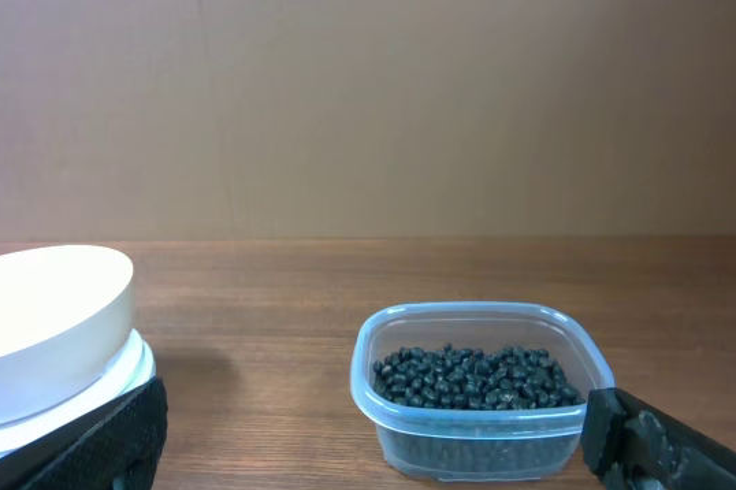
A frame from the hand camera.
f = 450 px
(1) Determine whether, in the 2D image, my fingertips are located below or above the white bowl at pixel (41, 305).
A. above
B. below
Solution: B
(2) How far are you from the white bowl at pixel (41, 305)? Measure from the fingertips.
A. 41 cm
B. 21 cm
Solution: A
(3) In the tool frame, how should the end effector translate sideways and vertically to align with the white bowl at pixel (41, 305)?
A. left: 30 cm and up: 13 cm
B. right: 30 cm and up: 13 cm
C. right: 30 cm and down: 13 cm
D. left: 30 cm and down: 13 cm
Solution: D
